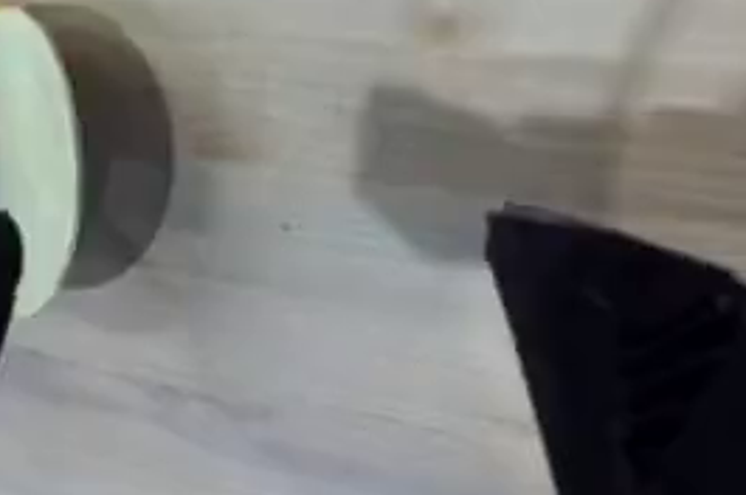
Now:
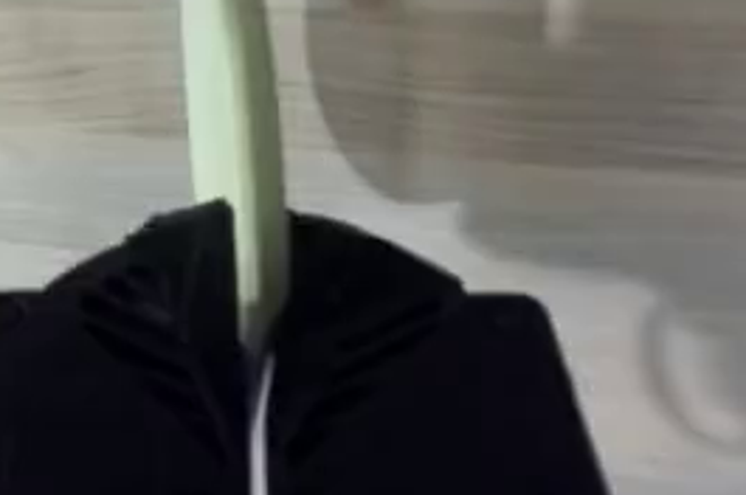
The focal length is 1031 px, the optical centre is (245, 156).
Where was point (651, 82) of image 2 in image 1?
[696, 133]
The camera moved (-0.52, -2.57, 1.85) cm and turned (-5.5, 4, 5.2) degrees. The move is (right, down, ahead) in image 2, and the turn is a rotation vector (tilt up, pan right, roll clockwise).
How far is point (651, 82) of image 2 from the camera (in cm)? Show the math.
Match in image 1: (696, 133)
Lens distortion: small
Corrected for the turn = (696, 133) rotated by (5.5, -4, -5.2) degrees = (608, -1)
Parallax in y = -1 − 82 = -83 px
Pixels from centre = -1 − 156 = -157 px
Depth = (focal length × move down − pixels from centre × move ahead) / parallax = (1031 × (-2.57) − (-157) × 1.85) / (-83) = (-2649.67 − (-290.45)) / (-83) = -2359.22 / (-83) = 28.4 cm
